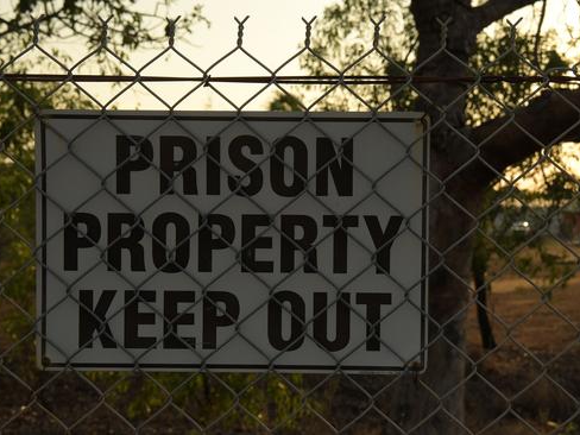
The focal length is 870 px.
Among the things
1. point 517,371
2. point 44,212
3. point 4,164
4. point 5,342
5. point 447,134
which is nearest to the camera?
point 44,212

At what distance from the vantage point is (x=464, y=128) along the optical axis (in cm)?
583

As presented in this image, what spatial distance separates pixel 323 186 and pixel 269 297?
0.29 metres

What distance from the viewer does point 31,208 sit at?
12352 millimetres

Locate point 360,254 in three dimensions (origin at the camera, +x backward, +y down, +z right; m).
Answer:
(-2.06, 0.09, 0.17)

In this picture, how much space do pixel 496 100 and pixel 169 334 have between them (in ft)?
3.08

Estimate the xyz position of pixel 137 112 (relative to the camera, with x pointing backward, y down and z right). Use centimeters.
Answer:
(-199, -24, -35)

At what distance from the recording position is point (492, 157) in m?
6.16

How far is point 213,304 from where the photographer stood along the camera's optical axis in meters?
2.04

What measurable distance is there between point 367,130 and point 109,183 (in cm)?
61

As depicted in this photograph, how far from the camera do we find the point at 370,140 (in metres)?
2.05

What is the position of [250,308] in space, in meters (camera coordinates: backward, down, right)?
(-2.04, 0.21, -0.09)

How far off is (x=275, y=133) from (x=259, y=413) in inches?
315

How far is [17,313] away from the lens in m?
12.9

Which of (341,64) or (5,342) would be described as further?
(5,342)

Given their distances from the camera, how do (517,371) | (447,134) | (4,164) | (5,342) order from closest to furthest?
(447,134) < (4,164) < (5,342) < (517,371)

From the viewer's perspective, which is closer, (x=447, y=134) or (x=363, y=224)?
(x=363, y=224)

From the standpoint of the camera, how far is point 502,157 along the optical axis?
20.0 feet

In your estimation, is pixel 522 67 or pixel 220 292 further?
pixel 522 67

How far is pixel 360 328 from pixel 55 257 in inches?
28.8

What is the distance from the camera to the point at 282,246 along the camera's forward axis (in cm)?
205

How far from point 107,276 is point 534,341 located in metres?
24.7

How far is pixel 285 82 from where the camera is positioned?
1998 millimetres
